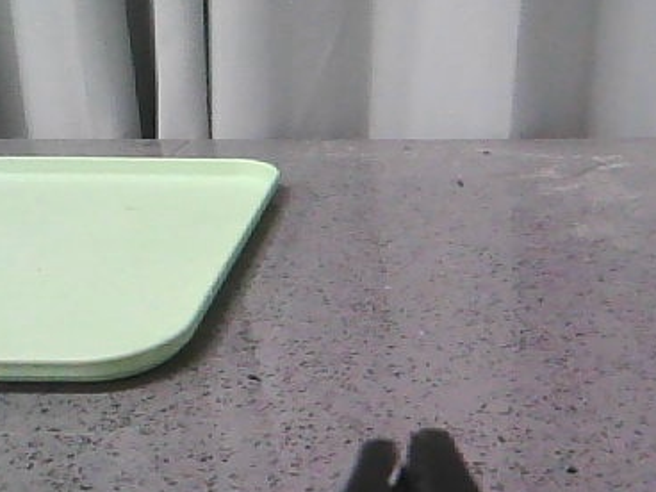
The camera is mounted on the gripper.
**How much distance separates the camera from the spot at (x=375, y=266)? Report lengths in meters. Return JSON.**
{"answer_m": 0.433}

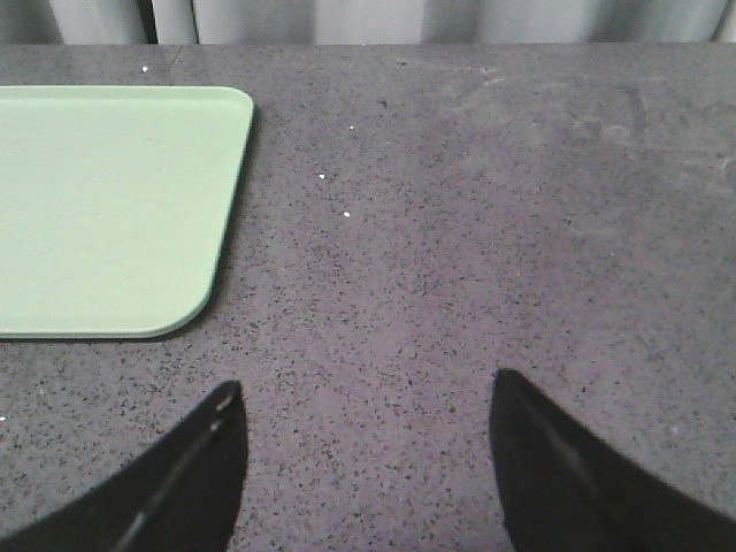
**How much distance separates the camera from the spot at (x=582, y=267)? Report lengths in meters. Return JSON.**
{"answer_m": 0.371}

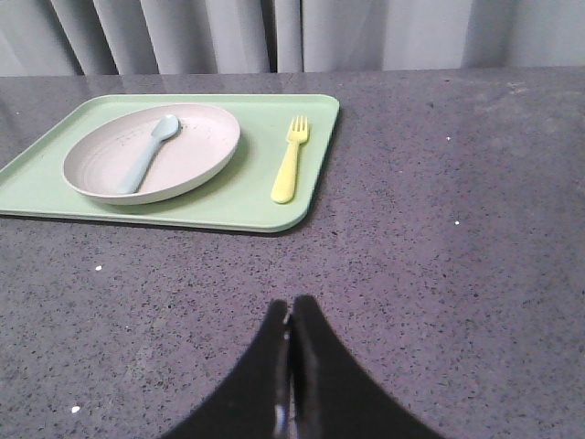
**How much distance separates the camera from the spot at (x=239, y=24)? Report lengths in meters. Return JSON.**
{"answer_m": 0.674}

